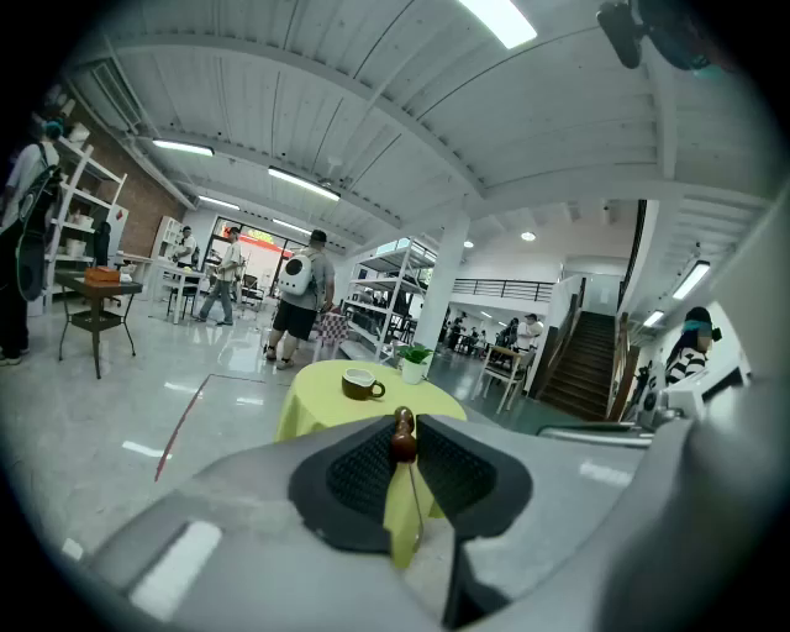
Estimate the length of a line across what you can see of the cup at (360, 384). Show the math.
Actual size ≈ 11.3 cm
Endpoints: (342, 384), (382, 384)
Size in pixels = 382 − 342 = 40 px
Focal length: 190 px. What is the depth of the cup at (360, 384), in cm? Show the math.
Depth = focal length × actual size / size in pixels = 190 × 11.3 / 40 = 53.7 cm
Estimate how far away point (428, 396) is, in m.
0.67
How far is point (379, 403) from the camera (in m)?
0.53
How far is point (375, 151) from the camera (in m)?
1.74
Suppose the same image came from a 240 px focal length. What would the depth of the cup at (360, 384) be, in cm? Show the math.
Depth = focal length × actual size / size in pixels = 240 × 11.3 / 40 = 67.8 cm
